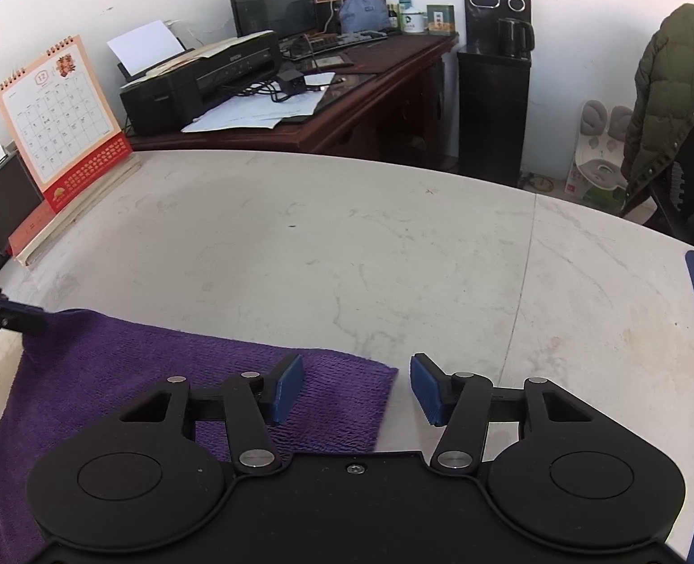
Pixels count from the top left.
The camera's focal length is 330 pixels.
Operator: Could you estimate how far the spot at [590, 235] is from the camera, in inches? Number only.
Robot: 8.2
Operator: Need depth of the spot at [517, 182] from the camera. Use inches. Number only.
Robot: 54.0
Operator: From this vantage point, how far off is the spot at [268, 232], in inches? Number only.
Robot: 10.6
